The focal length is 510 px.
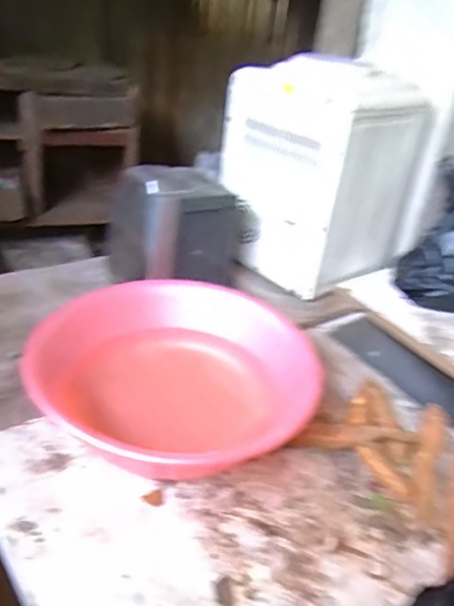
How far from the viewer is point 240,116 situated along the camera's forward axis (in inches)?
42.84

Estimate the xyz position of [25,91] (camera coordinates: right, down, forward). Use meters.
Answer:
(-0.752, -0.791, 1.914)

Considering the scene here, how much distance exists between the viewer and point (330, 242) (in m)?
1.027

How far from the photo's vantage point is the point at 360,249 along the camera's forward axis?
3.766ft

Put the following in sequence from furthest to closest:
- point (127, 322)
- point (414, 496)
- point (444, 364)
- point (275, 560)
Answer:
point (444, 364) > point (127, 322) > point (414, 496) > point (275, 560)

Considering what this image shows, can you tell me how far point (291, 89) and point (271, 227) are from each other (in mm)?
287

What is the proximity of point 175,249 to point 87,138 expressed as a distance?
126.1 centimetres

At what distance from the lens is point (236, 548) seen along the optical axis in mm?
623

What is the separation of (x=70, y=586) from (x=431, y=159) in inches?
41.57

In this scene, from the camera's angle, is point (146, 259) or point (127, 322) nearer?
point (127, 322)

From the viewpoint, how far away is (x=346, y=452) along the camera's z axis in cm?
76.2

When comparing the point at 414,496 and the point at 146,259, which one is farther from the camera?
the point at 146,259

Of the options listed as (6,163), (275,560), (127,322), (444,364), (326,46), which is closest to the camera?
(275,560)

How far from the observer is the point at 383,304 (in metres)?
1.092

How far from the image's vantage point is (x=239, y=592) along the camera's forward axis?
1.885ft

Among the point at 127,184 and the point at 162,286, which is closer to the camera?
the point at 162,286

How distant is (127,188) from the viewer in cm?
103.8

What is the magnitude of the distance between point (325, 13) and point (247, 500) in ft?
4.505

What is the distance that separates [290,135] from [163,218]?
305 millimetres

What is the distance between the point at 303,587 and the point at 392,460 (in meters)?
0.241

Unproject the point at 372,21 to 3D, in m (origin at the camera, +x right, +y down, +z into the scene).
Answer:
(0.334, -0.648, 1.176)

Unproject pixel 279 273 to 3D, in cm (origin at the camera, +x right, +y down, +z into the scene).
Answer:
(11.9, -6.6, 115.8)

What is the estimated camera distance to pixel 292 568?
2.006 feet
